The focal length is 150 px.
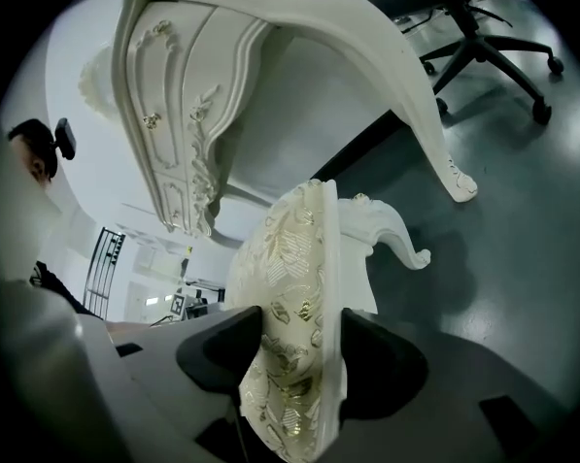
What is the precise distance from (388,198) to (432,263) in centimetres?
28.4

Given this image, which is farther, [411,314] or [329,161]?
[329,161]

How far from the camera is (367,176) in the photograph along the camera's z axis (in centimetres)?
60.0

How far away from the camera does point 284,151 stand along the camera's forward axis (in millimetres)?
735

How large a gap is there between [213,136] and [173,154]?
14.1 cm

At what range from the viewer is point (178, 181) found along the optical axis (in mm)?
379

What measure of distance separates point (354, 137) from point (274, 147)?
39.9cm

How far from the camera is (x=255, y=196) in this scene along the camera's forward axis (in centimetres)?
99.7

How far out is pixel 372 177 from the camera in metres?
0.575

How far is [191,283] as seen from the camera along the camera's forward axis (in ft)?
9.028

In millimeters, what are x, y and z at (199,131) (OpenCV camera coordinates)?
(-179, -195, 236)

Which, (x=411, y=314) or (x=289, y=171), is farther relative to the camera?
(x=289, y=171)

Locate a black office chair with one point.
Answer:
(490, 40)

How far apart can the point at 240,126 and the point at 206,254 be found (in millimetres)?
1604

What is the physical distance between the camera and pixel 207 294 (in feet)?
9.160

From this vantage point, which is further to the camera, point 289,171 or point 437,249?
point 289,171

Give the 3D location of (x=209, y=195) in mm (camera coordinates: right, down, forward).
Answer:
(-254, -113, 432)

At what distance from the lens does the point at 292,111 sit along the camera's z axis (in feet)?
1.760
